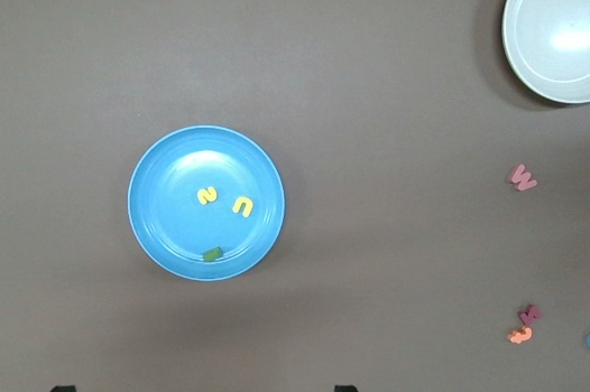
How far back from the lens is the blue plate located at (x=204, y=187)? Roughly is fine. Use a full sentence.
In this image, the depth of the blue plate located at (x=204, y=187) is roughly 56 cm.
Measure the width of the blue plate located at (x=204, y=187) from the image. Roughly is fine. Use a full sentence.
Width-wise, the blue plate located at (x=204, y=187) comes in at 20 cm.
